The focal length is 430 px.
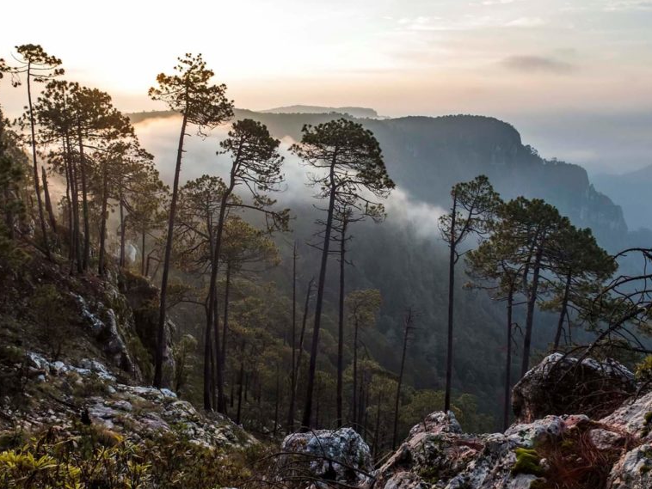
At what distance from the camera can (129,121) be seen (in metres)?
22.7

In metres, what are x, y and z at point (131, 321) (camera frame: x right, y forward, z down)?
(-9.41, 20.95, 3.74)

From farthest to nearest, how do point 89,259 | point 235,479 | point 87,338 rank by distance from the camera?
point 89,259 → point 87,338 → point 235,479

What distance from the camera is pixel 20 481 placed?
8.78 feet

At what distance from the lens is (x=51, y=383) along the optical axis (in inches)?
417

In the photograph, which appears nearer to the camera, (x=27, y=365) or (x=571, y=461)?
(x=571, y=461)

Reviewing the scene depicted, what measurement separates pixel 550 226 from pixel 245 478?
1700 cm

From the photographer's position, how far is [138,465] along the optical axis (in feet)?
10.8

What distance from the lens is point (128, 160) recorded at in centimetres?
2363

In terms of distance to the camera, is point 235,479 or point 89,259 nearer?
point 235,479

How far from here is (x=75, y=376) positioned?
11.7 meters

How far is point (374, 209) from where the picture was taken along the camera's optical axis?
62.3ft

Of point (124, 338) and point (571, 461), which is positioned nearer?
point (571, 461)

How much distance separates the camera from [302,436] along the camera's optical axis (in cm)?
886

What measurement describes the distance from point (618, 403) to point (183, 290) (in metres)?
21.1

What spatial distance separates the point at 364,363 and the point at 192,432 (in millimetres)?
25324

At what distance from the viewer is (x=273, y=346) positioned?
1494 inches

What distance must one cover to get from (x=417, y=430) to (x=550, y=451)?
162 inches

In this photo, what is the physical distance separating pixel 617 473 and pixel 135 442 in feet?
27.1

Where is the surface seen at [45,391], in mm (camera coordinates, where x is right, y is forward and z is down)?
(-6406, 9887, 3355)

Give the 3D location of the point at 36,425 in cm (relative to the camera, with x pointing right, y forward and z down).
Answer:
(-550, 823, 345)

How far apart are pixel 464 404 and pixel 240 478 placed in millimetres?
41687

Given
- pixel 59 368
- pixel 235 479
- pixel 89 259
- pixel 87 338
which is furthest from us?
pixel 89 259
